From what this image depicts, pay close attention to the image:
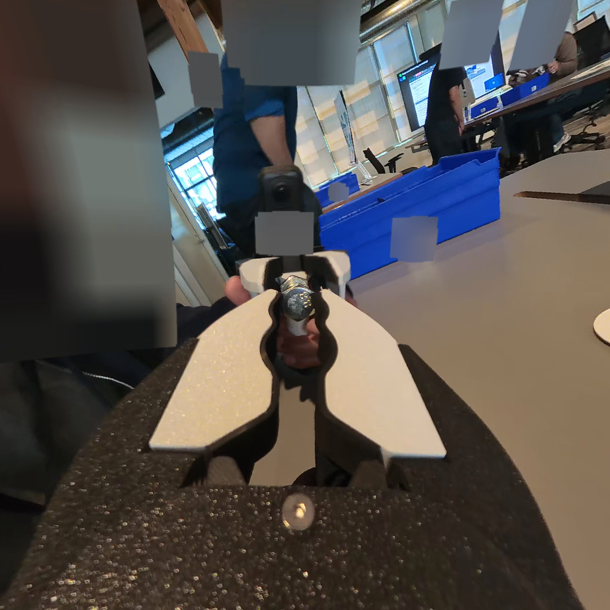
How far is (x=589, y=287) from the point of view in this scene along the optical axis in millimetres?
254

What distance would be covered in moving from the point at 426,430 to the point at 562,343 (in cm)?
21.6

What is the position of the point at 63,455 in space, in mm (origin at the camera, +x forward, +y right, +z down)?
(237, -208, 130)

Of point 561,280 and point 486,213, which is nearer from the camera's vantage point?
point 561,280

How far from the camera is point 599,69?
173.5 centimetres

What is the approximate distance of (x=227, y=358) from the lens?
8.6 cm

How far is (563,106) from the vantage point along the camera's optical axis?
6.451ft

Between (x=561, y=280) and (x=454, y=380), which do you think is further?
(x=561, y=280)

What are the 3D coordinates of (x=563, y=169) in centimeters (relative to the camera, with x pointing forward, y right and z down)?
(54.3, 46.8, -24.3)

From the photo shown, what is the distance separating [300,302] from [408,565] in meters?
0.102

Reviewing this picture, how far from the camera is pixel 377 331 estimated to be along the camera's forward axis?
0.334ft

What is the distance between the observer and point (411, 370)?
0.086 meters

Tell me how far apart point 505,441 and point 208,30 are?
15.965 feet

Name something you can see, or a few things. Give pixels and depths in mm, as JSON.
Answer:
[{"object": "steel bolt", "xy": [298, 302], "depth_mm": 136}, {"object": "grey table", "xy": [490, 338], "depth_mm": 249}]

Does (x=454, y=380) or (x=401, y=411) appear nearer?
(x=401, y=411)

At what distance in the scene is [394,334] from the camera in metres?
0.315

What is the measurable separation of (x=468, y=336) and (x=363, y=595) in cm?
26.2

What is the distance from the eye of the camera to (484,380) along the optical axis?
0.215 metres
